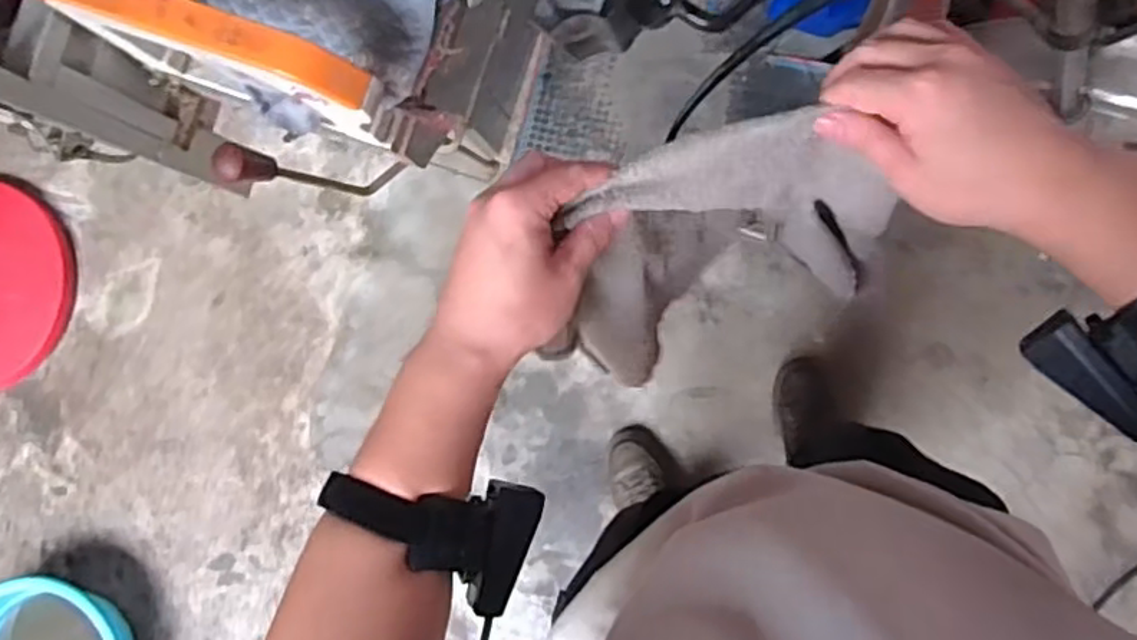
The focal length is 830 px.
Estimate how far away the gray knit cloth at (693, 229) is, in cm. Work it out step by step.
Edge pixels: (540, 349), (897, 203)
True span ≈ 25.4 cm
Apparent span = √((897 − 540)² + (349 − 203)²) = 386 px
Depth = focal length × true span ÷ apparent span = 830 × 25.4 ÷ 386 = 54.6 cm
